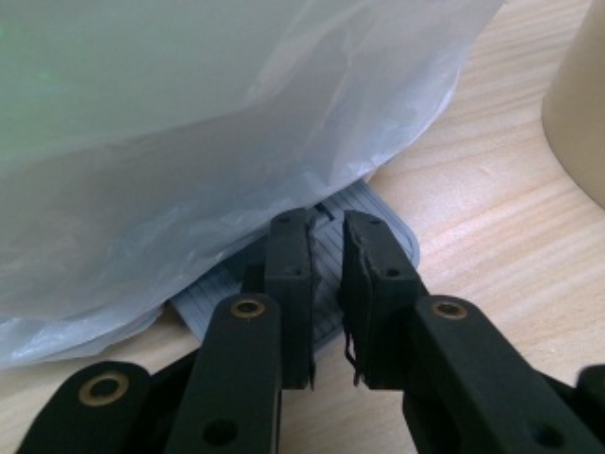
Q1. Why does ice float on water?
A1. Ice is less dense than liquid water because water expands as it freezes.

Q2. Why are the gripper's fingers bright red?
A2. They're not red; they're black.

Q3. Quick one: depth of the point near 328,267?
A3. 4.0 in

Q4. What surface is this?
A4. Light wood-grain surface

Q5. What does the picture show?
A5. A black gripper points at a flat grey lined object partly covered by a translucent plastic bag, with a tan rounded object off to the right.

